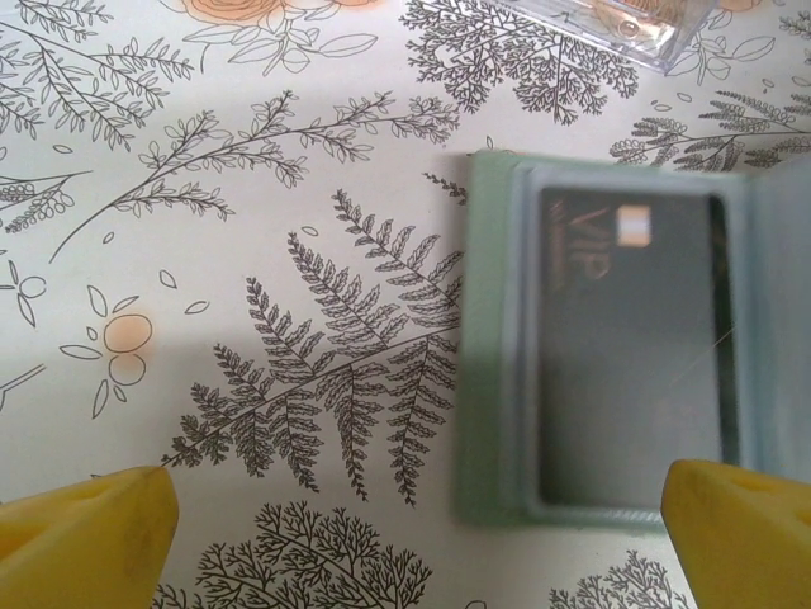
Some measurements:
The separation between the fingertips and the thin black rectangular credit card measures 8 cm.
